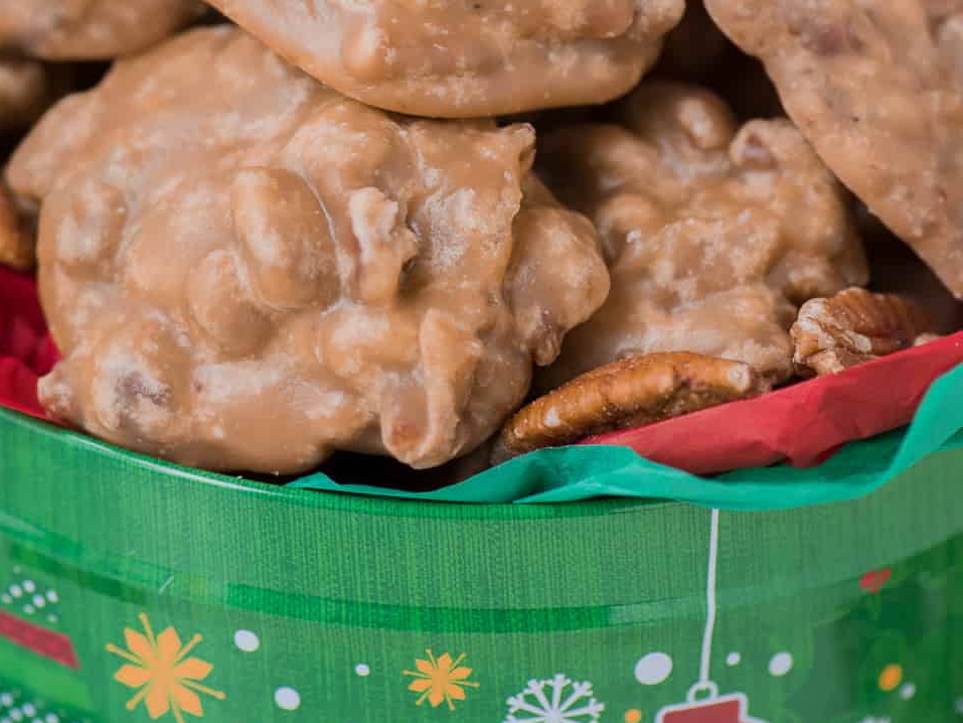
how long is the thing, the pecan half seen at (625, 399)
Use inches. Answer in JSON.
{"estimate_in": 1.1}
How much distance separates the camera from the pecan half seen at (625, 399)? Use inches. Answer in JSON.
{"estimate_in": 13.1}
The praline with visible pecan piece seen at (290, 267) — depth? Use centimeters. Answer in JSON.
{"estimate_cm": 33.0}
